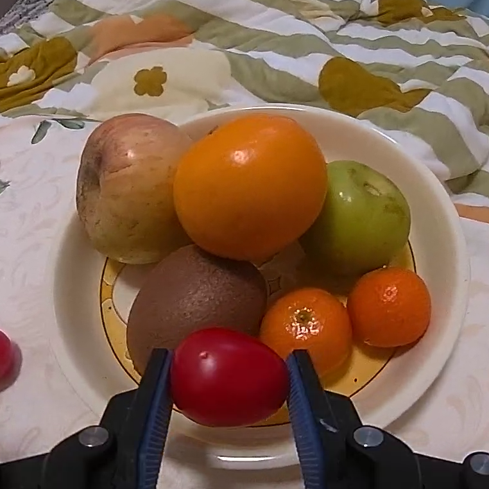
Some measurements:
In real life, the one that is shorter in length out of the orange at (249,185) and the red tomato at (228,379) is the red tomato.
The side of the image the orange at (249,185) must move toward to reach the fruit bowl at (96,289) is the left.
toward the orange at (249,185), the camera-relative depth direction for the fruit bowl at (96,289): closer
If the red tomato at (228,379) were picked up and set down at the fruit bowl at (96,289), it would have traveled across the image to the left.
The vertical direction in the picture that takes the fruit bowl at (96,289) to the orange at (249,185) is up.
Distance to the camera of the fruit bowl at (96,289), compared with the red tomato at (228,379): farther.
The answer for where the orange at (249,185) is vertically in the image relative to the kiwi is up.
